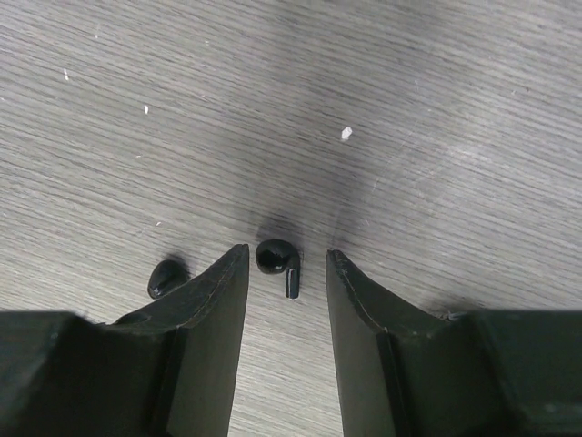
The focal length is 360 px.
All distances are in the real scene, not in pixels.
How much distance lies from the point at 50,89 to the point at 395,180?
14.4 centimetres

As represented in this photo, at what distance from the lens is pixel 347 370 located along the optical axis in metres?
0.093

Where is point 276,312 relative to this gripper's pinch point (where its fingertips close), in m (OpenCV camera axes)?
(-0.005, 0.027, 0.021)

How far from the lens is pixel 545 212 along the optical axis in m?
0.137

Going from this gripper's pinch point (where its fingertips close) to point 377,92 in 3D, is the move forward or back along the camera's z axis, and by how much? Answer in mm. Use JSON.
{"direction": "back", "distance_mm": 20}

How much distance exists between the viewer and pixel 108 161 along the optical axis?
0.152m

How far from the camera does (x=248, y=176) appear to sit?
14.7 cm

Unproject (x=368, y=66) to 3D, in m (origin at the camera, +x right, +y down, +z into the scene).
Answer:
(0.027, -0.054, 0.126)

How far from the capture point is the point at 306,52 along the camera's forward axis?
127 mm

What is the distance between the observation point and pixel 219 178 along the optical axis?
14.9 cm

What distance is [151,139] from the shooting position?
14.6 cm

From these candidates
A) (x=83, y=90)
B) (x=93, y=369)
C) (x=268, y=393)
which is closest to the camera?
(x=93, y=369)

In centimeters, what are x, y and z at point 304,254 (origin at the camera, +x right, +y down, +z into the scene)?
(0.5, 1.6, 15.7)

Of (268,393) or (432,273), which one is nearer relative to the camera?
(432,273)

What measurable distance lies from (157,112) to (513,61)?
131 millimetres

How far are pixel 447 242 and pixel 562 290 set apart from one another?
0.053 m

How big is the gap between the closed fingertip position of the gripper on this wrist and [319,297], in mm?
28

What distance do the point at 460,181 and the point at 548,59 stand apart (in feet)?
0.158

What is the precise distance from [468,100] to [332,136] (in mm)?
50

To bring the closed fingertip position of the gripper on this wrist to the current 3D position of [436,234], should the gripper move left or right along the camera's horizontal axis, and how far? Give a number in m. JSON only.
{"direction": "right", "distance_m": 0.062}

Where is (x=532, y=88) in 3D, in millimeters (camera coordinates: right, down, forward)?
(83, -45, 122)

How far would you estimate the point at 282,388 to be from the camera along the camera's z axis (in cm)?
18.8

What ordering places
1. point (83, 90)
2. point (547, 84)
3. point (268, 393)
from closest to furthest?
point (547, 84), point (83, 90), point (268, 393)

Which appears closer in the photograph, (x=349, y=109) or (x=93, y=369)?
(x=93, y=369)

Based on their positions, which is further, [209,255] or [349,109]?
[209,255]

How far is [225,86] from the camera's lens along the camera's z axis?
13.5 cm

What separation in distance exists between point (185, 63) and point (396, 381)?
128 mm
